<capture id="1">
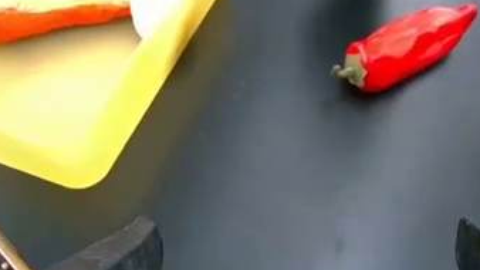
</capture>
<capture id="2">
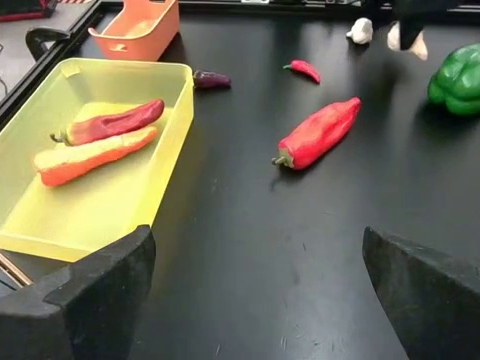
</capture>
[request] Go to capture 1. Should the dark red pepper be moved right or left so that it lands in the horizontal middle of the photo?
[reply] Left
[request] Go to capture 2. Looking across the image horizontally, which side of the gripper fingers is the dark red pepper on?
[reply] Left
